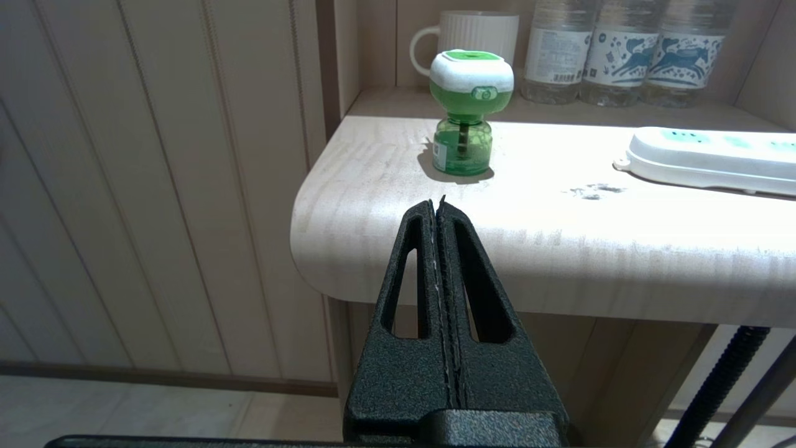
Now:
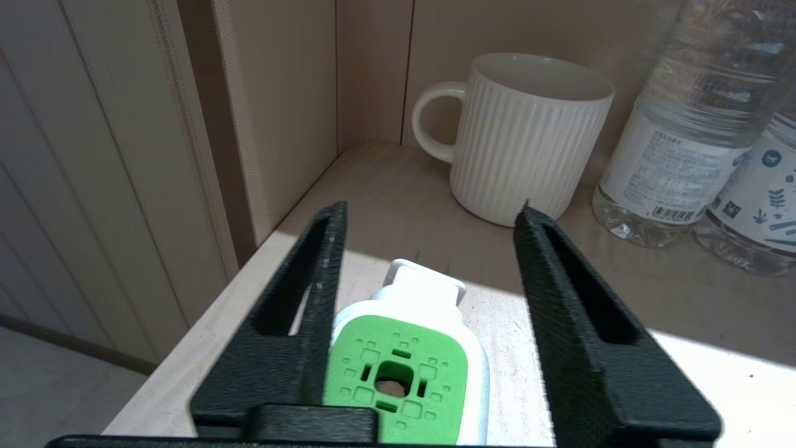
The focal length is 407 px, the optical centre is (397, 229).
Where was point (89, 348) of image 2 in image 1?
[105, 372]
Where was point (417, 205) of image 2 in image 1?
[420, 102]
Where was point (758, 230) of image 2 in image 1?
[607, 78]
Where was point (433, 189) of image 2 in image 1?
[426, 97]
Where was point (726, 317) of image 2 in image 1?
[600, 118]
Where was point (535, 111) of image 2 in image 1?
[480, 26]
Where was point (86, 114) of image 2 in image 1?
[136, 118]
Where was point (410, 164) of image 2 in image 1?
[407, 90]
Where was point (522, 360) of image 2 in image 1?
[502, 135]
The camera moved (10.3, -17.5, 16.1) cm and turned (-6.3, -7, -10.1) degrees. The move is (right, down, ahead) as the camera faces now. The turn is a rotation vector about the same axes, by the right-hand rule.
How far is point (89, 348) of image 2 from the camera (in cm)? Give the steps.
Same point in image 1: (105, 372)
Lens distortion: small
Without the rotation = (105, 372) rotated by (6.3, 7, 10.1) degrees = (166, 271)
Parallax in x = 166 - 89 = 77 px
Pixels from centre = 166 - 397 = -231 px
Depth = (focal length * move right - pixels from centre * move ahead) / parallax = (407 * 10.3 - (-231) * 16.1) / 77 = (4192.1 - (-3719.1)) / 77 = 7911.2 / 77 = 102.7 cm
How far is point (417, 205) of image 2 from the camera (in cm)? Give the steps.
Same point in image 1: (420, 102)
Lens distortion: small
Without the rotation = (420, 102) rotated by (6.3, 7, 10.1) degrees = (500, 59)
Parallax in y = 59 - 205 = -146 px
Pixels from centre = 59 - 229 = -170 px
Depth = (focal length * move down - pixels from centre * move ahead) / parallax = (407 * (-17.5) - (-170) * 16.1) / (-146) = (-7122.5 - (-2737)) / (-146) = -4385.5 / (-146) = 30.0 cm
